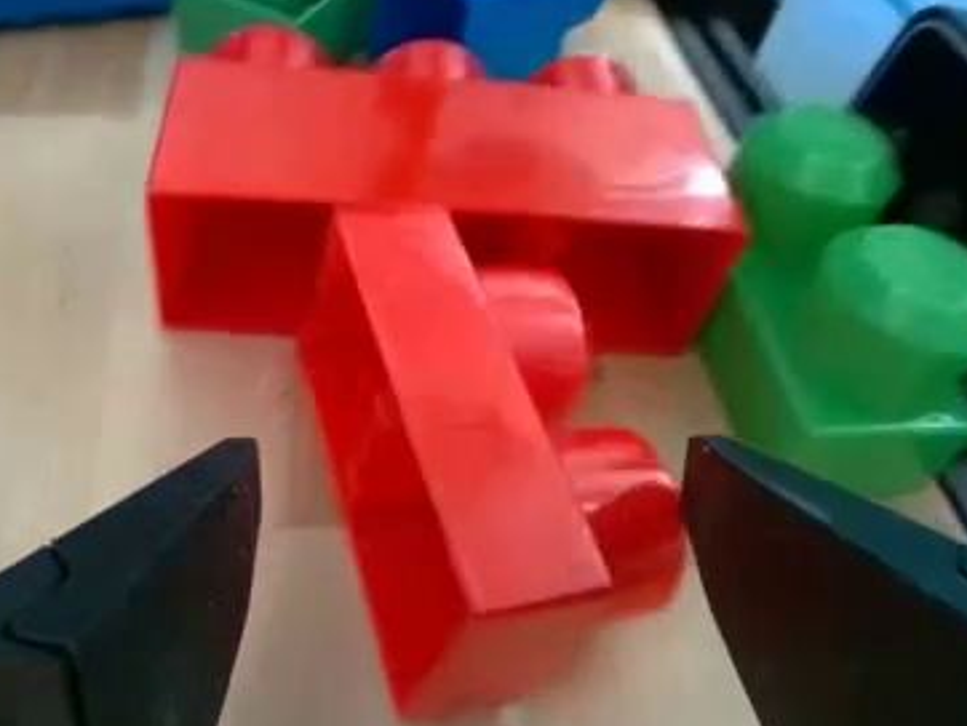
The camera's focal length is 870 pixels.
**Looking at the wrist feed, should the fingers be moved up or down to point at the long green plastic brick at pixel (x=856, y=324)?
[A] up
[B] down**
[A] up

**If I wanted my jaws lined up with the long green plastic brick at pixel (x=856, y=324), how far would I slide sideways?
[A] right 5.7 cm
[B] left 5.7 cm**
[A] right 5.7 cm

**Guess how far the long green plastic brick at pixel (x=856, y=324) is from the lens.
[A] 8.0 cm
[B] 12.9 cm
[C] 20.9 cm
[D] 33.9 cm**
[B] 12.9 cm

